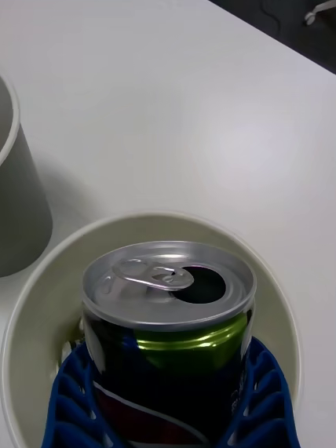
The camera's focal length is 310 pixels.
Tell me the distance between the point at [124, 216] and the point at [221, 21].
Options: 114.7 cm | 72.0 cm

72.0 cm

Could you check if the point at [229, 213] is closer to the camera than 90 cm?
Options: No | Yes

Yes

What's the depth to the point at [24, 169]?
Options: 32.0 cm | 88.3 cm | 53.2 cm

32.0 cm

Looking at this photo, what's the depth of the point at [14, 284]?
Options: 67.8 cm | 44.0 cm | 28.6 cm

44.0 cm

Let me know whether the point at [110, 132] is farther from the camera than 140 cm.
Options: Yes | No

No

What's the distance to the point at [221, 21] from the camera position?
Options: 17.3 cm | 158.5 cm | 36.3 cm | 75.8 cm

75.8 cm

